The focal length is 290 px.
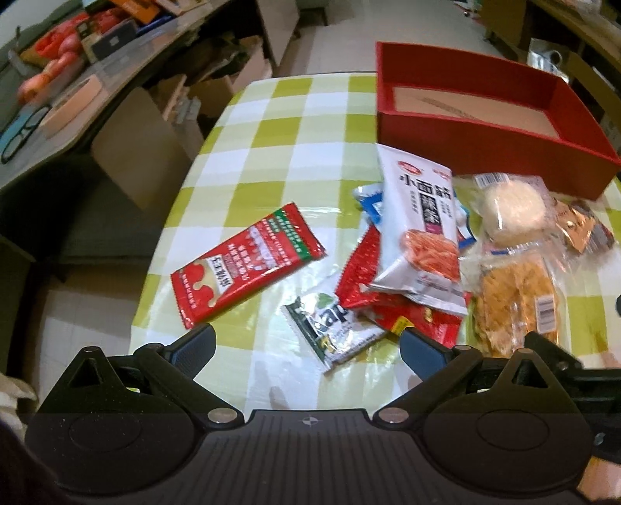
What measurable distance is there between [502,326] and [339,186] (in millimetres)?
190

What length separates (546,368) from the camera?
0.066 meters

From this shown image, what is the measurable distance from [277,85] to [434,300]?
1.270 feet

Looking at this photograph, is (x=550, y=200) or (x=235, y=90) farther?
(x=235, y=90)

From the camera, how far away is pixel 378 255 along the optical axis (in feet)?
0.622

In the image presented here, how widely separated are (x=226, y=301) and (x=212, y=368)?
58 mm

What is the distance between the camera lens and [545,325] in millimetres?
154

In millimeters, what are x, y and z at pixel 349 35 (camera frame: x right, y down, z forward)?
(180, -1025, 1000)

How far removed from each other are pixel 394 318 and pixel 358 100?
0.290 m

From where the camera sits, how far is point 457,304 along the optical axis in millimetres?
169

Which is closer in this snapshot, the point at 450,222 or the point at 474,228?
the point at 450,222

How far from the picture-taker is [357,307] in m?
0.178

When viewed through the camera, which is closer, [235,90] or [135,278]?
[235,90]

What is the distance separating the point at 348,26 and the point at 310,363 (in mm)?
1523

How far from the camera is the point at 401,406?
6.3 centimetres

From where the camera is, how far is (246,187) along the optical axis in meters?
0.292

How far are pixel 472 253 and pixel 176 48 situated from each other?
0.444 m

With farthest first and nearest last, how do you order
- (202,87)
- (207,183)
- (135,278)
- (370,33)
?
(370,33) > (135,278) > (202,87) > (207,183)

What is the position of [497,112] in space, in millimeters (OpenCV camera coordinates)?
(251, -202, 289)

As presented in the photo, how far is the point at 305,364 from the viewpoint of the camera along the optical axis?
0.683ft

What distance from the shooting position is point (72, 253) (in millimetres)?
499

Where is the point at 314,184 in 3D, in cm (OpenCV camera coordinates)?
(0.4, -7.8, 27.8)

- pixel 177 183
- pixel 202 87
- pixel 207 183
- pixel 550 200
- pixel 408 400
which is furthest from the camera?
pixel 202 87
